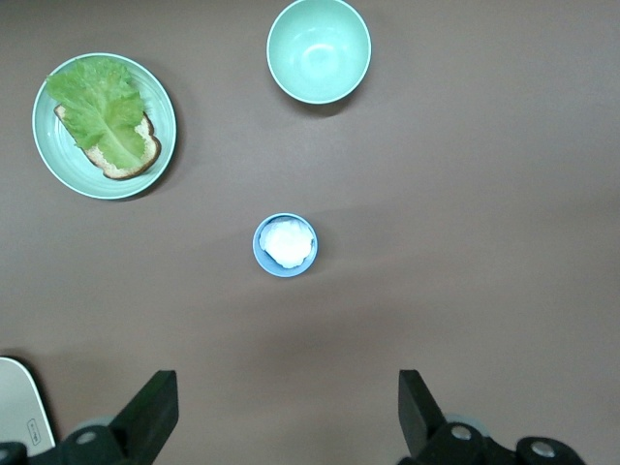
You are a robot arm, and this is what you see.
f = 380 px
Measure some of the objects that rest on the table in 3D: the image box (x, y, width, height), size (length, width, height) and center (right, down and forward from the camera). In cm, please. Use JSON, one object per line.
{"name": "mint green plate", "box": [32, 53, 144, 147], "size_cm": [20.1, 19.6, 1.7], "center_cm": [-28.9, -15.0, 53.4]}
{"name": "small blue bowl", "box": [253, 213, 66, 65], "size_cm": [8.9, 8.9, 3.1], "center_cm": [-3.6, 1.8, 54.1]}

